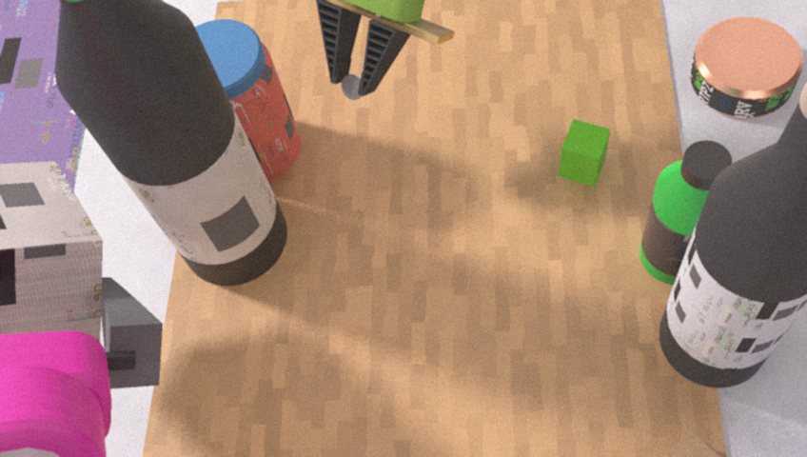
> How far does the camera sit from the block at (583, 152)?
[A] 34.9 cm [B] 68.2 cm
[B] 68.2 cm
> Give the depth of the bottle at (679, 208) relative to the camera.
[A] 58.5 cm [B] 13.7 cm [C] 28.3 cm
[A] 58.5 cm
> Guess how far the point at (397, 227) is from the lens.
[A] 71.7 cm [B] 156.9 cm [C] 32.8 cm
[A] 71.7 cm
